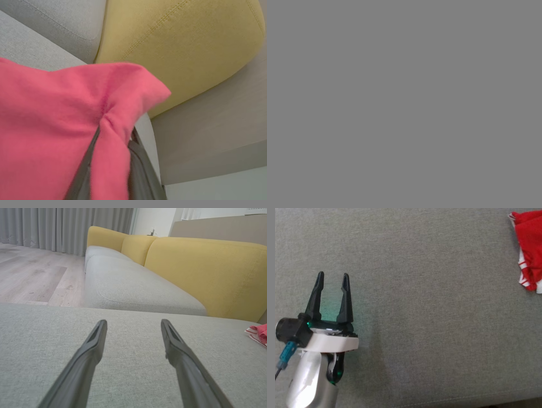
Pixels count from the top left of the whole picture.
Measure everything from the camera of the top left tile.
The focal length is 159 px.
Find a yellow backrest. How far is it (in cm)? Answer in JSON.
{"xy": [175, 37], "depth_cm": 35.6}
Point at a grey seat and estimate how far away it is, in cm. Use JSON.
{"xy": [4, 40], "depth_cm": 24.3}
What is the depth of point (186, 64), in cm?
40.6
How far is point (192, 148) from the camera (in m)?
0.468
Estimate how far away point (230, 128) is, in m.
0.414
